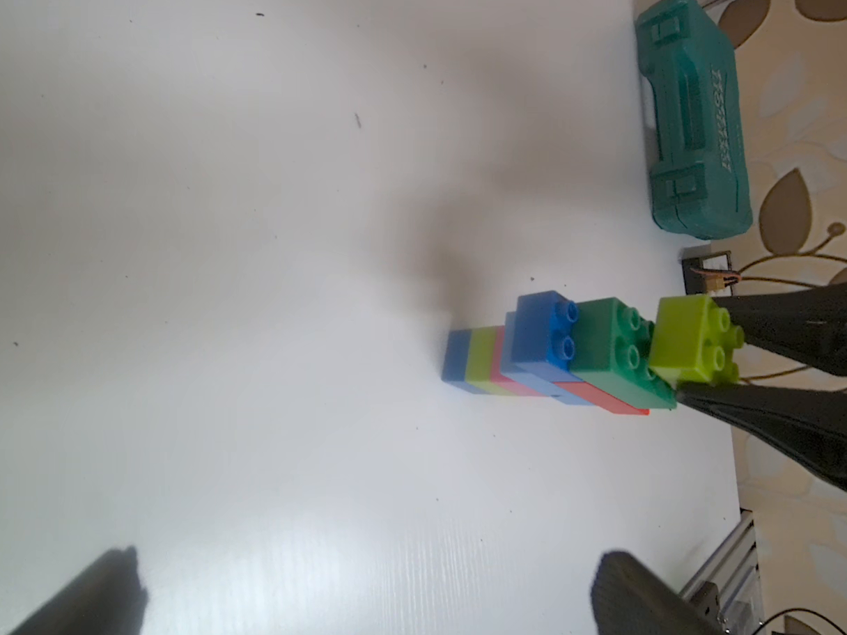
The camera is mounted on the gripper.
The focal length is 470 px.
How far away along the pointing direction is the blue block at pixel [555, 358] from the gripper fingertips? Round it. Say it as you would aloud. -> twelve centimetres
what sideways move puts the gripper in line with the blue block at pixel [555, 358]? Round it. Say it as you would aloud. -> right nine centimetres
